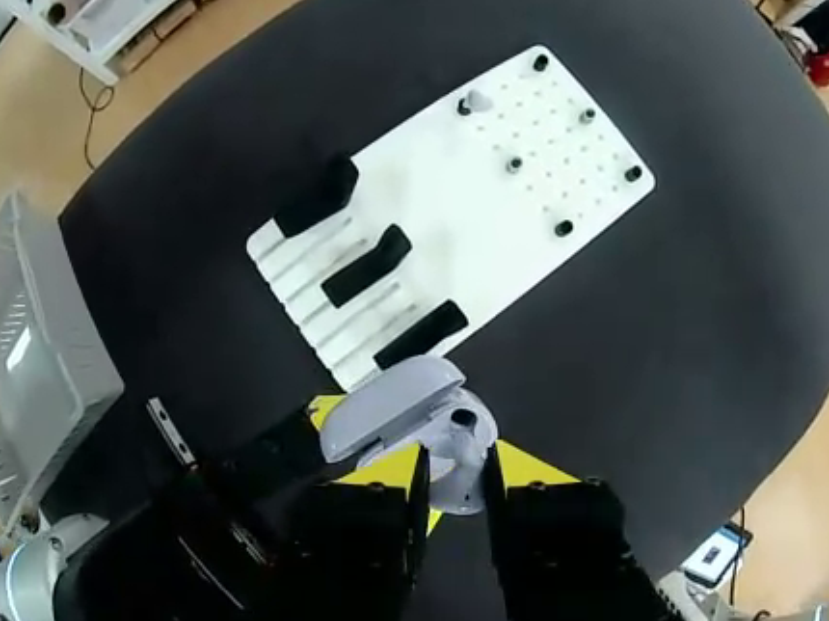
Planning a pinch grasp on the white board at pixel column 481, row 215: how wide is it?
Around 15.7 cm across.
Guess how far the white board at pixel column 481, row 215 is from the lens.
Estimated at 29.4 cm.
